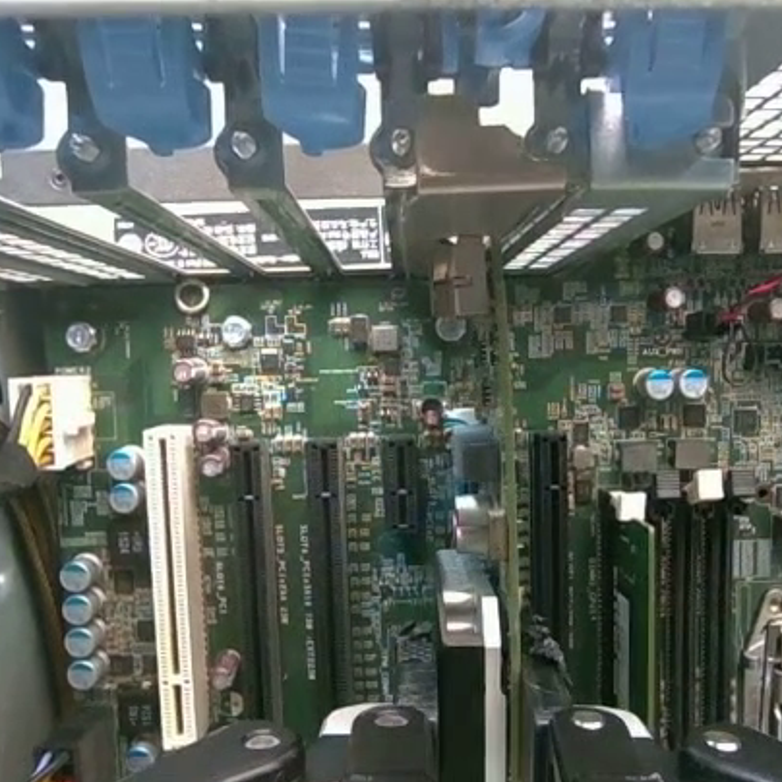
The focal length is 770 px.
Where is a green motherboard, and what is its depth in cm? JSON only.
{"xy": [750, 457], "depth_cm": 21.6}
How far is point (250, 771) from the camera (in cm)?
9.1
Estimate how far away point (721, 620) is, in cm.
21.6
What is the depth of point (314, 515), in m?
0.209
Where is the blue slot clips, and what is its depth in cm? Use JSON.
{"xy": [312, 76], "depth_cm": 8.7}
